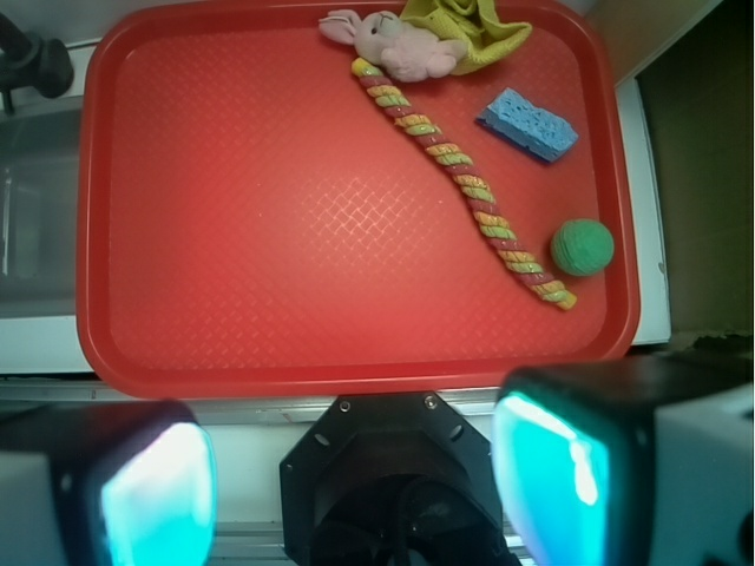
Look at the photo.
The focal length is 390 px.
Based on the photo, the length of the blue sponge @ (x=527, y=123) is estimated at 68 millimetres.
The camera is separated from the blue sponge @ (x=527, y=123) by 286 millimetres.
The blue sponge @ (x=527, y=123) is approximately 32 millimetres in width.
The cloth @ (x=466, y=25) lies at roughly 281 millimetres from the camera.
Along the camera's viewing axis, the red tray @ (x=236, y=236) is 290 millimetres out.
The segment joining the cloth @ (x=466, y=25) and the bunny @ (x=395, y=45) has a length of 56 millimetres.
